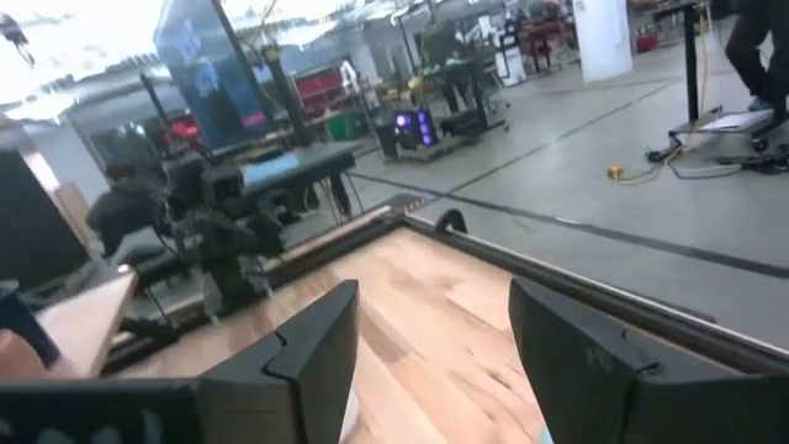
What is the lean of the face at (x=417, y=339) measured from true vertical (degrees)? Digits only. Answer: 90
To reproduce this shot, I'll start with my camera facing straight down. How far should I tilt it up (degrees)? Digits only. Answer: 69
